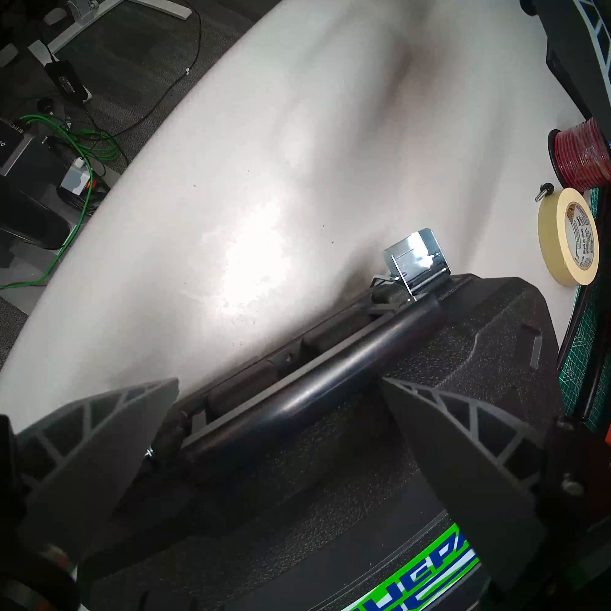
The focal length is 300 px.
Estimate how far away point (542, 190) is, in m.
0.30
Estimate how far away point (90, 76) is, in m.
0.96
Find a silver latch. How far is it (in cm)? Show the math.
Pixel: (414, 259)
Edge pixels: (400, 241), (427, 286)
Apparent span = sqrt((427 - 400)^2 + (286 - 241)^2) = 52 px
Real span ≈ 3.1 cm
Distance = focal length * real span / apparent span = 300 * 3.1 / 52 = 17.9 cm
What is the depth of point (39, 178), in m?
0.74
